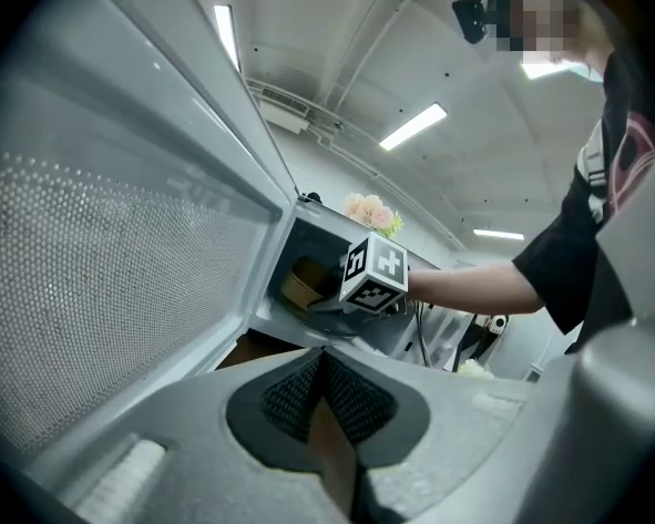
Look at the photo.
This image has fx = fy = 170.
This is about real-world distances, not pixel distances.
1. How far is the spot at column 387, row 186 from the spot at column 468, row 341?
A string stretched from the spot at column 387, row 186 to the spot at column 468, row 341 would measure 3398 mm.
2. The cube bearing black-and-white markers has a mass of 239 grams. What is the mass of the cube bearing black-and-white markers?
239 grams
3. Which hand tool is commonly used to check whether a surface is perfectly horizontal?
A spirit level
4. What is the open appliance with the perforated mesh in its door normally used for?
Heating food
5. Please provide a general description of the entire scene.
An appliance resembling a microwave oven stands with its door open and a tan vessel inside. A person in a dark short-sleeved shirt extends an arm towards the opening, where a cube bearing black-and-white markers is visible. Pale flowers are visible above the appliance, and bright rectangular lights are set in the white ceiling.
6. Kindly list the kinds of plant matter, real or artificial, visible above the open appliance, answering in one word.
Flowers
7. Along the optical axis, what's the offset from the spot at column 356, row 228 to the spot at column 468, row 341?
Relative to the camera, the spot at column 468, row 341 is deeper than the spot at column 356, row 228 by 678 mm.
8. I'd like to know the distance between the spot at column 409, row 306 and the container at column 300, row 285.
Measured in 3D, the distance from the spot at column 409, row 306 to the container at column 300, row 285 is 228 mm.
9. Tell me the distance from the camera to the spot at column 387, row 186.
From where the picture was taken, the spot at column 387, row 186 is about 3450 mm away.
